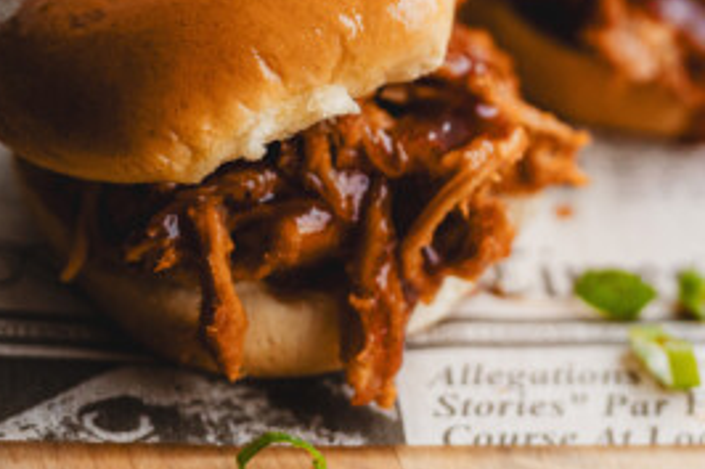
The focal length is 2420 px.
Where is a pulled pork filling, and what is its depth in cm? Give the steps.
Pixel: (351, 210)
Edge pixels: (64, 274), (584, 136)
Apparent size = √((584 - 64)² + (274 - 136)²) = 538 px
Physical size ≈ 8.5 cm
Depth = focal length × physical size / apparent size = 2420 × 8.5 / 538 = 38.2 cm
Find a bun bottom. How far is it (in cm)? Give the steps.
Pixel: (269, 311)
Edge pixels: (46, 237), (438, 321)
Apparent size = √((438 - 46)² + (321 - 237)²) = 401 px
Physical size ≈ 6.4 cm
Depth = focal length × physical size / apparent size = 2420 × 6.4 / 401 = 38.6 cm
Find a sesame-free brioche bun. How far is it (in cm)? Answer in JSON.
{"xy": [216, 11], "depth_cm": 37.5}
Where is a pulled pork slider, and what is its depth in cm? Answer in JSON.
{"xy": [263, 109], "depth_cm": 36.9}
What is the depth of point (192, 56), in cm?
37.1
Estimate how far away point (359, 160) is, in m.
0.384
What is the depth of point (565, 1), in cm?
44.6
